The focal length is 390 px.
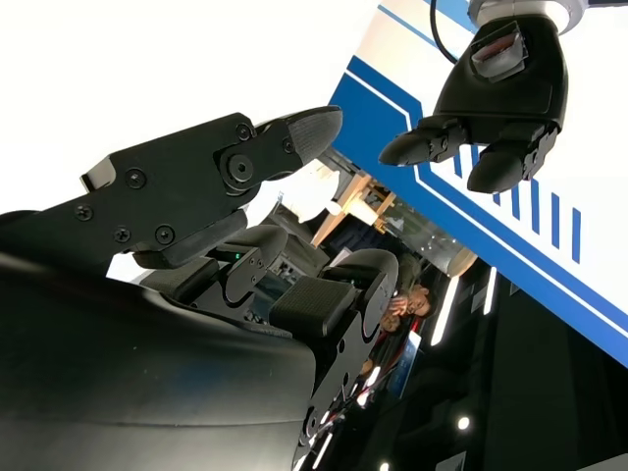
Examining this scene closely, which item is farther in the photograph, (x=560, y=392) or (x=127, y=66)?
(x=560, y=392)

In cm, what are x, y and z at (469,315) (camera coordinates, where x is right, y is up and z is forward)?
(190.4, -96.4, 481.1)

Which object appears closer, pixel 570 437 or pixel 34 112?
pixel 34 112

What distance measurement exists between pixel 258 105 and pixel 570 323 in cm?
108.7

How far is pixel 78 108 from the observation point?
0.230 m

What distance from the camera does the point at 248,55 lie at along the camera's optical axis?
35.8 cm

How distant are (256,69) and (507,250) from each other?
95.8 cm

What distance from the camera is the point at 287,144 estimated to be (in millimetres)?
93

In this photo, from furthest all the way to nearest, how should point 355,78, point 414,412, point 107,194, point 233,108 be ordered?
point 414,412
point 355,78
point 233,108
point 107,194

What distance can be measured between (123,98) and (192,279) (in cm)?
20.3

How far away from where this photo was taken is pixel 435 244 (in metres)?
1.631

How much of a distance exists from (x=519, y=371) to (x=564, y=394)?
1.753 ft

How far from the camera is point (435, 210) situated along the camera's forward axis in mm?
1161

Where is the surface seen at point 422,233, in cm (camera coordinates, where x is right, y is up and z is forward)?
(46.4, 2.3, 170.4)

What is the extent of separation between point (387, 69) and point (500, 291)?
4009mm

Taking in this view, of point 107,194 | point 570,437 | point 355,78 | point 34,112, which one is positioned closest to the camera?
point 107,194

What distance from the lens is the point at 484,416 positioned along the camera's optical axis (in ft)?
10.982

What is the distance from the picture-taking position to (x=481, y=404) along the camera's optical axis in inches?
136.73

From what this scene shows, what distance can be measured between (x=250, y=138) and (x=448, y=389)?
4.469m

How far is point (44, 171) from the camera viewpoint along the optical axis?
239 mm

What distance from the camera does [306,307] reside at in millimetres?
114

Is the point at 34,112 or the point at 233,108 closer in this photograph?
the point at 34,112

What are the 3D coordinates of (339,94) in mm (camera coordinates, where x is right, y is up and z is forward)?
(67, 435, 1171)
